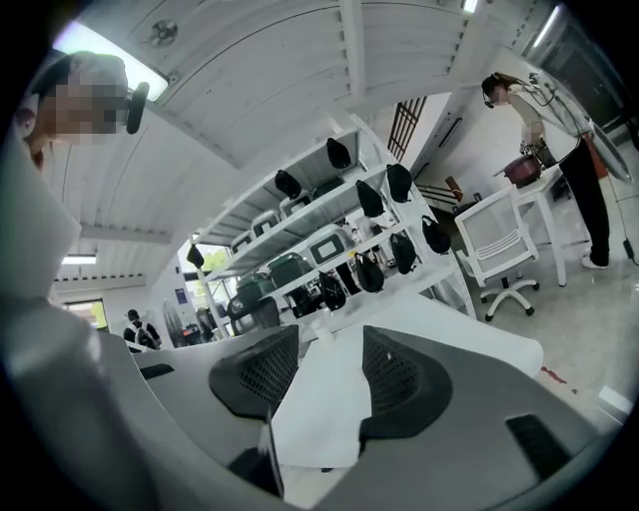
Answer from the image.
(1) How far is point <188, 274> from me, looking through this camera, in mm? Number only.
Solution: 3902
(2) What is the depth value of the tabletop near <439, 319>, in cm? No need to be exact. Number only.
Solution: 42
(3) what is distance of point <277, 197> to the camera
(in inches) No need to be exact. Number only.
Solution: 56
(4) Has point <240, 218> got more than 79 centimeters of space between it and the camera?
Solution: Yes
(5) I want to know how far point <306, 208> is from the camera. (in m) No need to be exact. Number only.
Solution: 1.04
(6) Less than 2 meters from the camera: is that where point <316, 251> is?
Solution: Yes
